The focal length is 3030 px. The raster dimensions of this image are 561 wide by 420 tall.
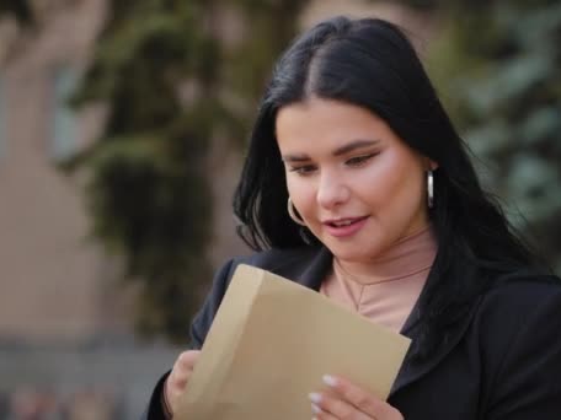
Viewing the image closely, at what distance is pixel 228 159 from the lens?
19.5m

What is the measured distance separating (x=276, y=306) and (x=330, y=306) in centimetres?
9

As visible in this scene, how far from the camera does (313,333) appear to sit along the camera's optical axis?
16.1ft

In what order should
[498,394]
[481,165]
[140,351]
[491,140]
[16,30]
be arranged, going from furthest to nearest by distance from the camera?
[140,351], [491,140], [16,30], [481,165], [498,394]

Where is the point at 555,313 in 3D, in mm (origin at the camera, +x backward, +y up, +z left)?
(-5015, -172, -455)

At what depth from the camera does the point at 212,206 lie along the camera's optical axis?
1934cm

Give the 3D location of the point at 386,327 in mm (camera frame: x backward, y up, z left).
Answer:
(-5025, -195, -177)

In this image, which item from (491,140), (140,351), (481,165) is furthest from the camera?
(140,351)

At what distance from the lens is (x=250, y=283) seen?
4.95 meters

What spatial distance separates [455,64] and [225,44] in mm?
10376

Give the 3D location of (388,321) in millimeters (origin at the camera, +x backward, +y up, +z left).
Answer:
(-5270, -194, -187)

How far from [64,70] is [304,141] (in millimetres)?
50534

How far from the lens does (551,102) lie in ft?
83.6

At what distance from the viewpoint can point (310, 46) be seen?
5.26 m

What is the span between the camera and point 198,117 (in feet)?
61.0

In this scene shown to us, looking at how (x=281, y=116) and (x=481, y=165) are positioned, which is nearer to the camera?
(x=281, y=116)

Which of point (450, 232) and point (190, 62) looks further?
point (190, 62)

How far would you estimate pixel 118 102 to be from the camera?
61.7ft

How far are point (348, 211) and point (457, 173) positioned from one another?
0.34 meters

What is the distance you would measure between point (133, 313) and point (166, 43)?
8.23ft

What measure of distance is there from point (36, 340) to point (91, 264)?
1.87m

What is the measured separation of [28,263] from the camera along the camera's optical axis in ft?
194
